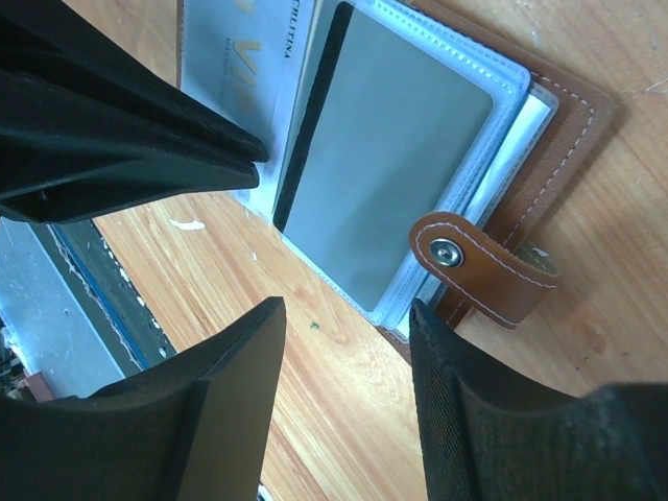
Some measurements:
(1) Which is closer: pixel 198,299, pixel 401,284?
Solution: pixel 401,284
(2) So how far away from us is pixel 9,56 in this picture in inches?
Solution: ~5.0 inches
(3) Tell me how far it is between pixel 198,299 and pixel 401,284. Measure in inches.
Solution: ~6.5 inches
(4) Tell me how far it is between pixel 36,57 and pixel 9,56. Measure in inches.
Solution: ~0.3 inches
(5) how far behind pixel 36,57, depth-wise, is pixel 147,166 in inches?
Solution: ~0.8 inches
(6) What's the depth of pixel 429,92 in this frame in inches?
Solution: ~4.4 inches
(7) Estimate how far from the lens pixel 127,264 is. Measure in inches.
Solution: ~12.7 inches
